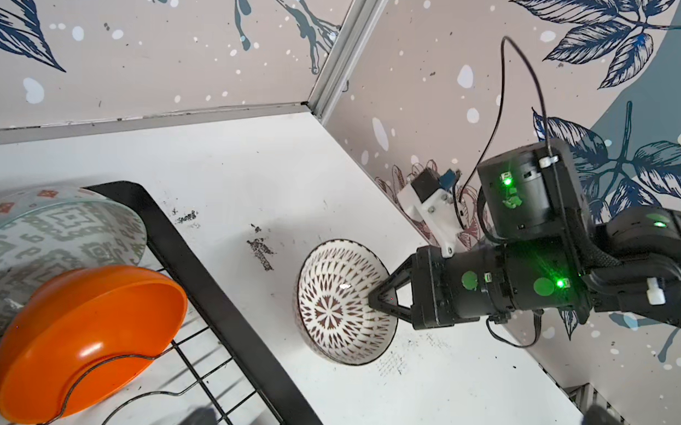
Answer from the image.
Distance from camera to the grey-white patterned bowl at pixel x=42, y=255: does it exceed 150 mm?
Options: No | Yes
Yes
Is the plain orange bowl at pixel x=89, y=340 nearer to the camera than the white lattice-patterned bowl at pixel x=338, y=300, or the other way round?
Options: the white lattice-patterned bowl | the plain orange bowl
the plain orange bowl
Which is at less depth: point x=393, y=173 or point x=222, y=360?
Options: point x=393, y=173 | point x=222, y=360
point x=222, y=360
